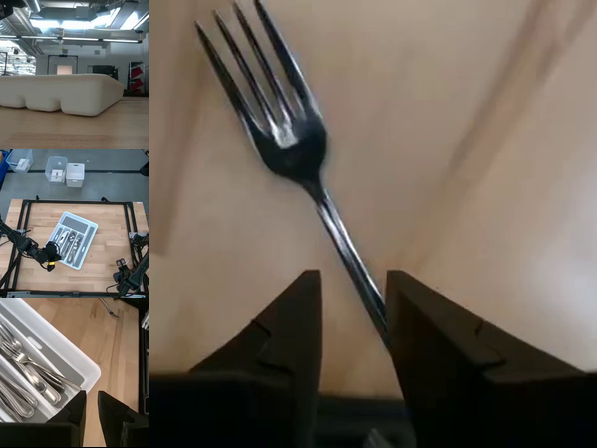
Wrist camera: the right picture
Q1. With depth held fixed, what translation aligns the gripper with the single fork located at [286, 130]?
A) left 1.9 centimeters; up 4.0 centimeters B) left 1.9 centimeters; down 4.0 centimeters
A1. A)

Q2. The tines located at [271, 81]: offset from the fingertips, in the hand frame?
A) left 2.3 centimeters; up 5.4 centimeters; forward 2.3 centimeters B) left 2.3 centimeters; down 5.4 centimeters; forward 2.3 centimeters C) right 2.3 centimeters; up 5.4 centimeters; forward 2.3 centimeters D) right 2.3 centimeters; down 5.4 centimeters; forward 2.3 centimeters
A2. A)

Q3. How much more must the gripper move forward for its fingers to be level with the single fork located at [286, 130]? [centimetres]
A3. 2.7 centimeters

